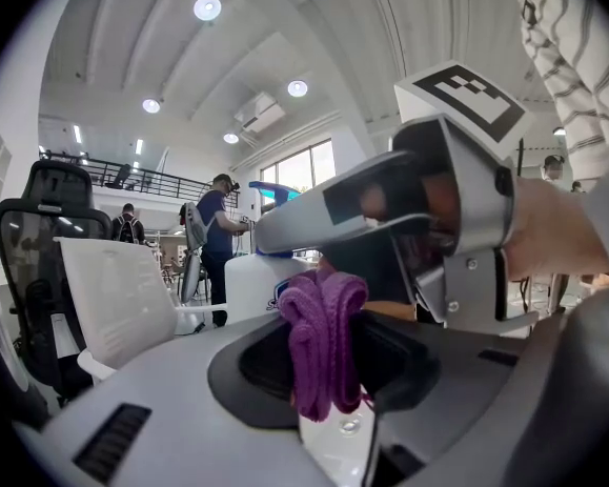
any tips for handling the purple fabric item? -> It's soft and folded over, so keep a steady grip across all the layers and move it smoothly so it doesn't unfold or slip out.
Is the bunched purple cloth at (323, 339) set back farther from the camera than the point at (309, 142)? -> nope
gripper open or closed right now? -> It looks closed on the folded purple cloth, which is held between the jaws.
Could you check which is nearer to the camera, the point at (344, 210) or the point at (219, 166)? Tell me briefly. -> The point at (344, 210), by the look of it.
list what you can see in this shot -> A folded purple cloth, a grey handheld gripper, a black and white marker, office chairs, and several people in a large white room.
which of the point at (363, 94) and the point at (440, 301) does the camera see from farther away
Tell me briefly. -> The point at (363, 94) is the more distant one.
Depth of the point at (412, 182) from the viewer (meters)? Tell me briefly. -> Depth: 0.078 m.
